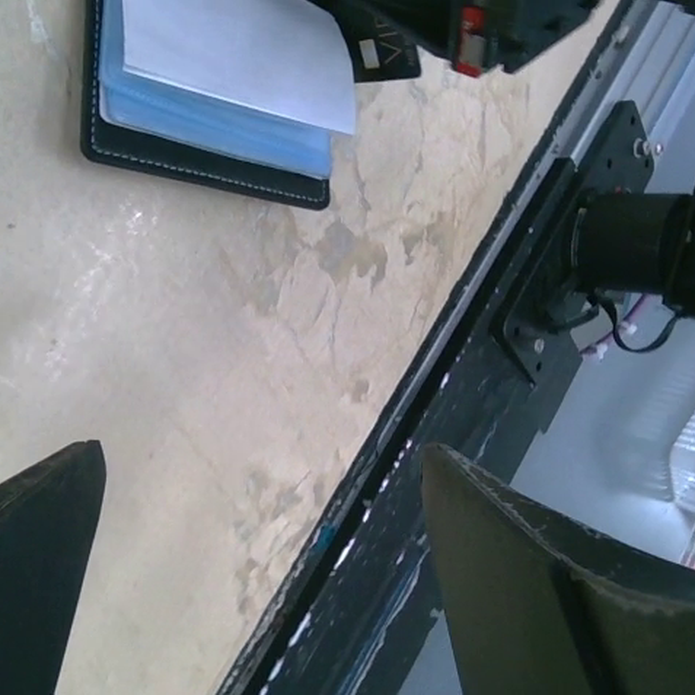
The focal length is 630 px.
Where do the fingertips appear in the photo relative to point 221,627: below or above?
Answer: Above.
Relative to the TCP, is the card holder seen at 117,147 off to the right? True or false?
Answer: False.
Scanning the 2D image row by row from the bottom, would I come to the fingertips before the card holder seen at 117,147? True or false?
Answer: True.
